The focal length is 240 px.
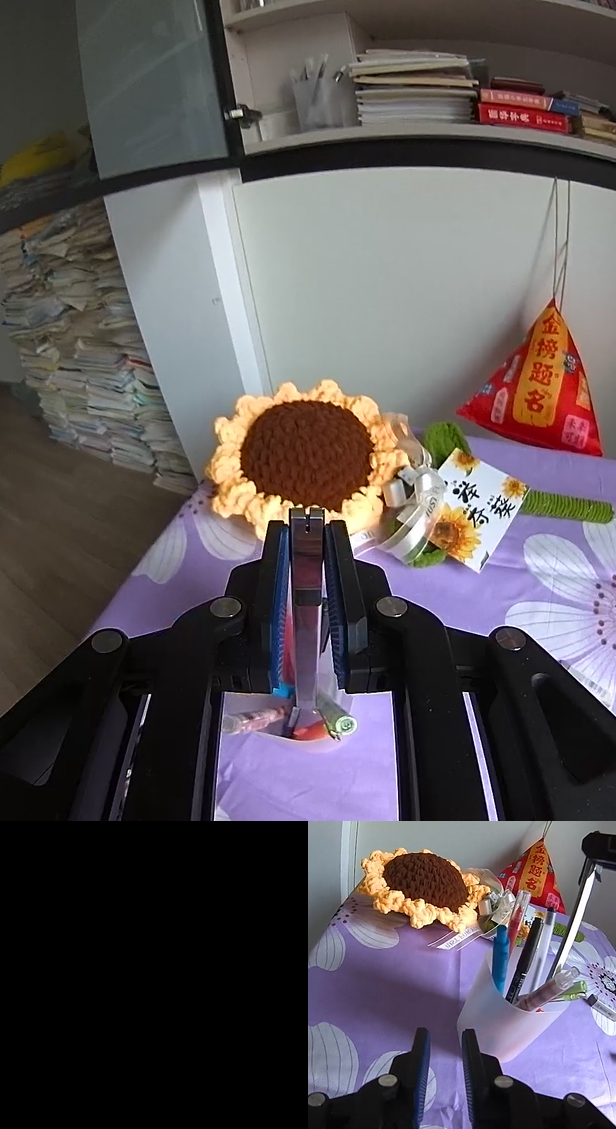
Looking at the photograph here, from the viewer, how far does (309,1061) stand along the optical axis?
0.544 ft

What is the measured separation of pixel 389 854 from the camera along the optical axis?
0.352 meters

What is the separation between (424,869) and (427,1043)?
0.268 m

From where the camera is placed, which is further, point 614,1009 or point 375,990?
point 614,1009

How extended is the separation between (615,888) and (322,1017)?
90.9cm

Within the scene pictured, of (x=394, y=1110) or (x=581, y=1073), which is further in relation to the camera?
(x=581, y=1073)

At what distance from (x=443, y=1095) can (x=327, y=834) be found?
25.24 inches

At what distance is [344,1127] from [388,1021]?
0.537 ft

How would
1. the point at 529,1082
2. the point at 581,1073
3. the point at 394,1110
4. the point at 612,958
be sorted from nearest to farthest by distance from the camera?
the point at 394,1110 → the point at 529,1082 → the point at 581,1073 → the point at 612,958

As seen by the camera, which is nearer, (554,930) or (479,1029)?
(479,1029)

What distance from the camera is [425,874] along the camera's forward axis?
0.303 metres

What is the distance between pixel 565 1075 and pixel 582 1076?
1.12 inches

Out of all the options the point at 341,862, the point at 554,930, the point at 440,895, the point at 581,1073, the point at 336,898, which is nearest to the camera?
the point at 581,1073

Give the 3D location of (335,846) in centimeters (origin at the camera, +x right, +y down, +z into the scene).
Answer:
(-33.0, -34.2, 49.5)

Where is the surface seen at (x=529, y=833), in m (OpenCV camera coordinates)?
(0.193, -0.397, 0.560)

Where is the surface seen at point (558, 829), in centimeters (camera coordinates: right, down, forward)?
(28.3, -41.6, 54.6)

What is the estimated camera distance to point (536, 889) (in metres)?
0.533

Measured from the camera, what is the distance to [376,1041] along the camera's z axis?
0.202m

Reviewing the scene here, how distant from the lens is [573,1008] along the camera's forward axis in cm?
31.0

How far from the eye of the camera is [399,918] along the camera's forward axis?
0.334 metres

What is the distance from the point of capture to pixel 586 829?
0.536 meters

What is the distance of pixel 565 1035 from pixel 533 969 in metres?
0.128

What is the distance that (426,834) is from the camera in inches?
21.95
